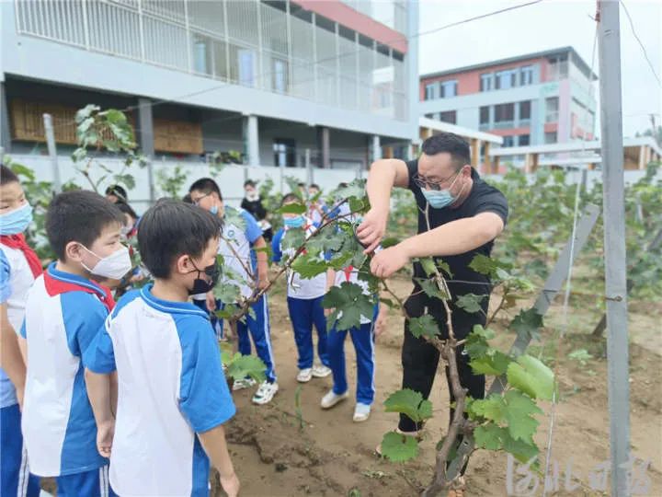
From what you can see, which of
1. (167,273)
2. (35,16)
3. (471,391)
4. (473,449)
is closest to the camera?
(167,273)

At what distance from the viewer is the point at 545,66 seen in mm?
33031

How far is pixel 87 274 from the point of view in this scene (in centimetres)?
151

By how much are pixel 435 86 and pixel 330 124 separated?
2724 centimetres

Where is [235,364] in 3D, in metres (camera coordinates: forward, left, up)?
(1.55, 0.34, -0.42)

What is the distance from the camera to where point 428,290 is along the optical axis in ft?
4.77

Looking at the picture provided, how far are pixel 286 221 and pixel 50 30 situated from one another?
8524 mm

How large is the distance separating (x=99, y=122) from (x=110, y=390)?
109 inches

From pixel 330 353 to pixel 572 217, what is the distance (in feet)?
17.7

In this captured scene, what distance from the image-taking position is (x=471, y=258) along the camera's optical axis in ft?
6.25

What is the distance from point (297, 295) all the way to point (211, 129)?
11.9 meters

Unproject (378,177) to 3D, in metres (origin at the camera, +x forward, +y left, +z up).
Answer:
(1.79, -0.20, 0.30)

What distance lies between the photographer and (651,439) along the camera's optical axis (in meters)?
2.73

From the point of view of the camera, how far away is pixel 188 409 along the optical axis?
1.18 metres

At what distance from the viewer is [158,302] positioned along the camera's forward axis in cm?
121

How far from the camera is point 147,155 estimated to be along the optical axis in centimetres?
970

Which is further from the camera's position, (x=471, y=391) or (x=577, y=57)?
(x=577, y=57)

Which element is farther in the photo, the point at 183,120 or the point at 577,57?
the point at 577,57

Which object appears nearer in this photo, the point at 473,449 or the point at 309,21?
the point at 473,449

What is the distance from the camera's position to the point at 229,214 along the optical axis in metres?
2.22

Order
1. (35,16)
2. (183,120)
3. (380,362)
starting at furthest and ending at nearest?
(183,120) → (35,16) → (380,362)

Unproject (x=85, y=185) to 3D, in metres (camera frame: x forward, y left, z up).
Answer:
(8.09, 4.61, 1.18)

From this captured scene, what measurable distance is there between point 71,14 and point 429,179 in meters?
10.2
